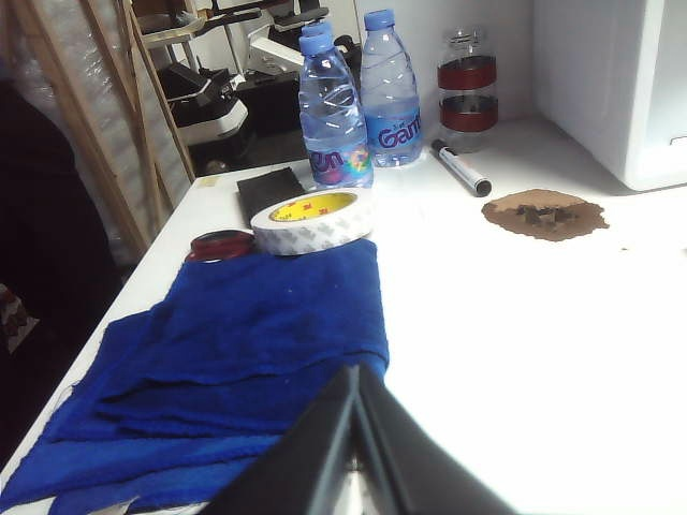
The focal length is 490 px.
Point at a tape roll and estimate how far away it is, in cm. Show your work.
Pixel: (318, 220)
Endpoints: (255, 237), (373, 207)
Size in the image = √((373 − 255)² + (237 − 207)²) = 122 px
Actual size ≈ 11.1 cm
Depth = focal length × actual size / size in the image = 490 × 11.1 / 122 = 44.6 cm
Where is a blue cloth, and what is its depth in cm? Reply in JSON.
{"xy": [196, 381], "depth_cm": 32.8}
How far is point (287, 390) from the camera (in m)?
0.311
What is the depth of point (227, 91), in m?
3.273
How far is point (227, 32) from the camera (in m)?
3.706
